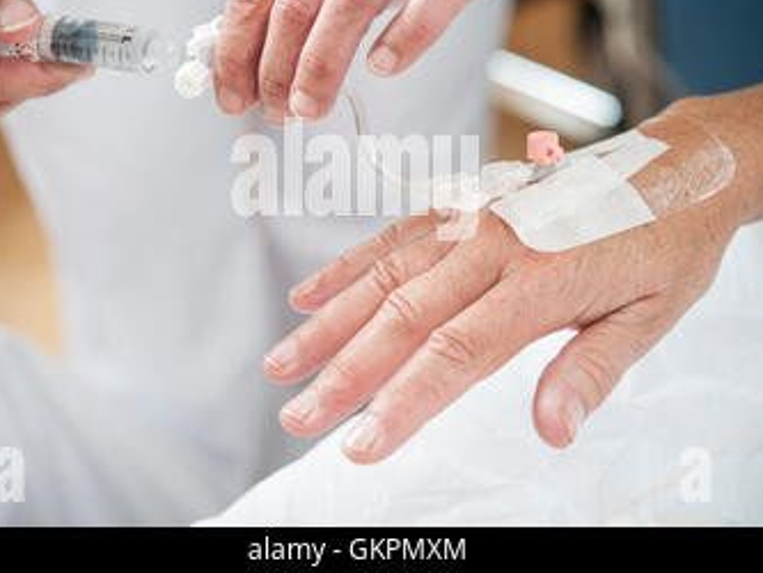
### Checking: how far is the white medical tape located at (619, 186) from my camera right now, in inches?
22.5 in.

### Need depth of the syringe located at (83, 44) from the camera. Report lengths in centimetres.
56.1 cm.

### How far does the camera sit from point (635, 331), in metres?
0.560 m.

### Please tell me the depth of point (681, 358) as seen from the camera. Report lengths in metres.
0.604 m.

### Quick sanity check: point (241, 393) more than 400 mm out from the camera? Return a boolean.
True

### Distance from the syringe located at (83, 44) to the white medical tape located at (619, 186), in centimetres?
19.4 cm.

